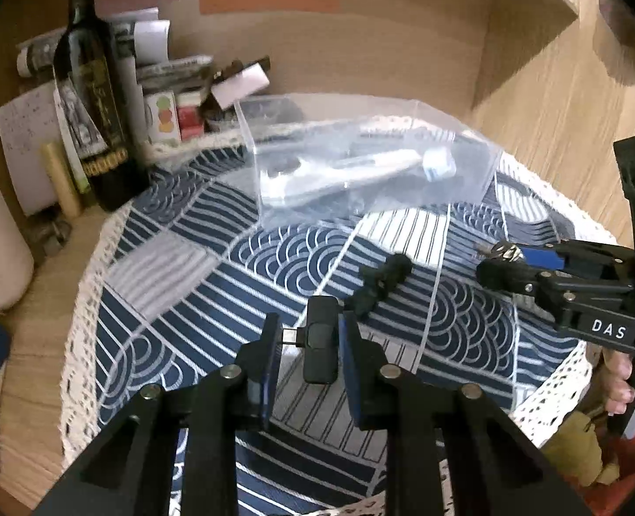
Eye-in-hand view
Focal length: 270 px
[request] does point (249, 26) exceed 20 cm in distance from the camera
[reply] yes
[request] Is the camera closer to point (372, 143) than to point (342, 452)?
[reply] no
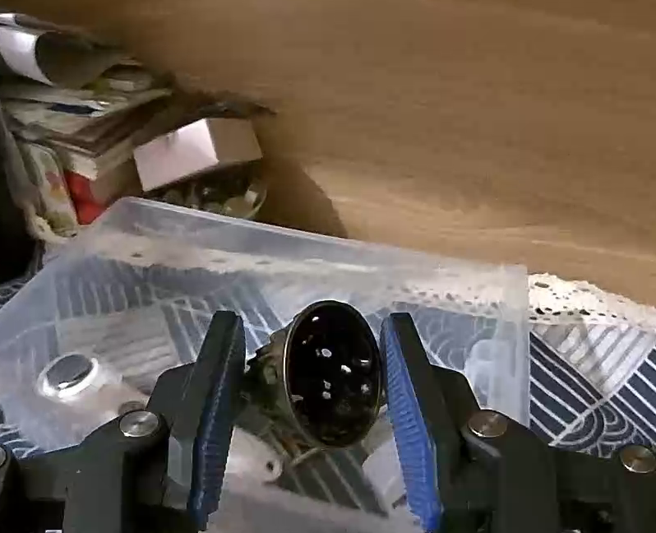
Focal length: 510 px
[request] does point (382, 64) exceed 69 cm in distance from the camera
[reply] no
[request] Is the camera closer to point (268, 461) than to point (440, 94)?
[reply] yes
